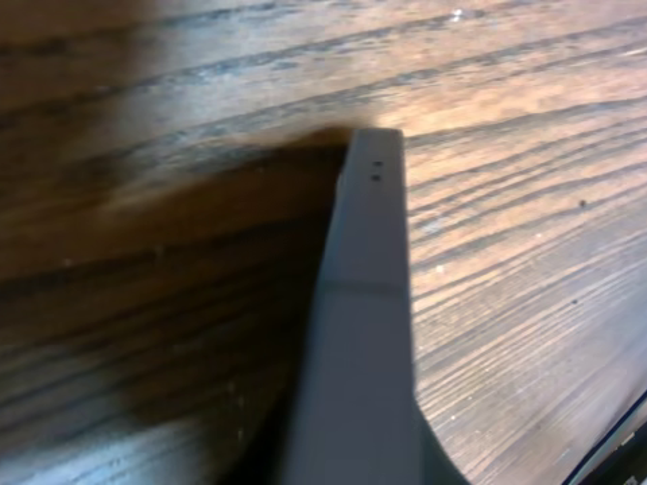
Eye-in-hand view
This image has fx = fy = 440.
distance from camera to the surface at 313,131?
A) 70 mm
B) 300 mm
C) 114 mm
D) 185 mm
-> A
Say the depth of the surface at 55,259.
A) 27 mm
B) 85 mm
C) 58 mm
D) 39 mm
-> C
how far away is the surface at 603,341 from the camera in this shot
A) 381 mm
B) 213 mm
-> B
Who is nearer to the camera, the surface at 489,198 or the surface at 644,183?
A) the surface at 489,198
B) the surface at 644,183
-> A
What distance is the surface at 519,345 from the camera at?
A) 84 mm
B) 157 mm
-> B
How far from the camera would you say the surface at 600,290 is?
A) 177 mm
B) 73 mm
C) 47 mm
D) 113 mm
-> A
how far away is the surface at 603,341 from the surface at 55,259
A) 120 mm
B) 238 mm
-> B
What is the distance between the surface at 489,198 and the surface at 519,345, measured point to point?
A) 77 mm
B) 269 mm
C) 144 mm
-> A
